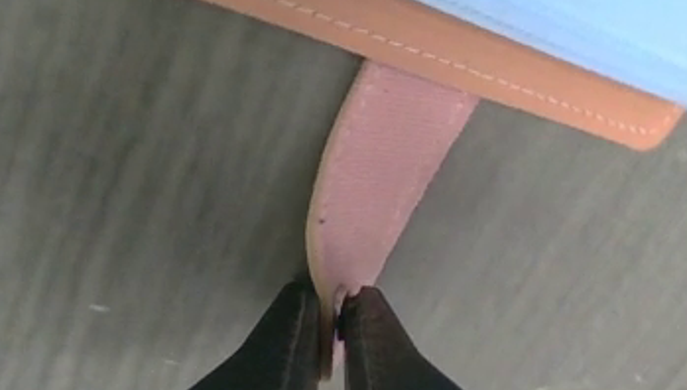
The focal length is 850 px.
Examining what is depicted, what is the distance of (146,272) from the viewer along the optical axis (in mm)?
137

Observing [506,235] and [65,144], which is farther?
[506,235]

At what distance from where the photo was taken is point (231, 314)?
149 mm

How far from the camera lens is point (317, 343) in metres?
0.143

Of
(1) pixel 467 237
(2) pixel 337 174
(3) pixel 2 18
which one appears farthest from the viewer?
(1) pixel 467 237

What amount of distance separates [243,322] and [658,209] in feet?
0.282

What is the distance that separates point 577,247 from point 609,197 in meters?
0.012

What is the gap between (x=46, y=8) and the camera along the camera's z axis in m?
0.106

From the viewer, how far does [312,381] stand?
5.05 inches

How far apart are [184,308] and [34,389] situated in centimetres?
2.9

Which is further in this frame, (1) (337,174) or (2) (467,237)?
(2) (467,237)

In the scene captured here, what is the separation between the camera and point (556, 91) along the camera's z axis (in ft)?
0.432

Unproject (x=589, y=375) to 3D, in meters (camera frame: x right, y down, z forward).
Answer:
(0.058, 0.042, 0.200)

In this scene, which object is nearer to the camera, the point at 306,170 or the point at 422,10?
the point at 422,10

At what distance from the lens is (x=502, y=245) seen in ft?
0.531

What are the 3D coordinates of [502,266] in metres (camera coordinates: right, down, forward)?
(0.031, 0.014, 0.166)

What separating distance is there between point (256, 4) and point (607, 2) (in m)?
0.052

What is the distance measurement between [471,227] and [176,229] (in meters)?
0.054

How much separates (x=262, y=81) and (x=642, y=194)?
84mm

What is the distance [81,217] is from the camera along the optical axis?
126mm

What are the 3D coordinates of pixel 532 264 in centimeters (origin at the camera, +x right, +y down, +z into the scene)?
(3.7, 1.4, 16.8)

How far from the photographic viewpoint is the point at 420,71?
122mm

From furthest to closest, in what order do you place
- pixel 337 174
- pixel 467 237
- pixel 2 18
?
1. pixel 467 237
2. pixel 337 174
3. pixel 2 18
